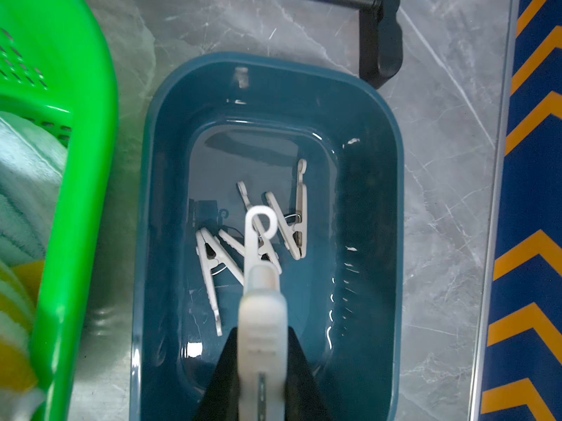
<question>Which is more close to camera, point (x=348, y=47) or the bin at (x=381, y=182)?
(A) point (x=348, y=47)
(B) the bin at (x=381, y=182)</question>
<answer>(B) the bin at (x=381, y=182)</answer>
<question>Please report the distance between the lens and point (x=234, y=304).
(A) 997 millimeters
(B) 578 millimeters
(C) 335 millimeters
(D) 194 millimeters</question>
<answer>(D) 194 millimeters</answer>
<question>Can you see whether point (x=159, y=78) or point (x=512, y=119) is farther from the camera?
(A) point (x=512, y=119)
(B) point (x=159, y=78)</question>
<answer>(A) point (x=512, y=119)</answer>
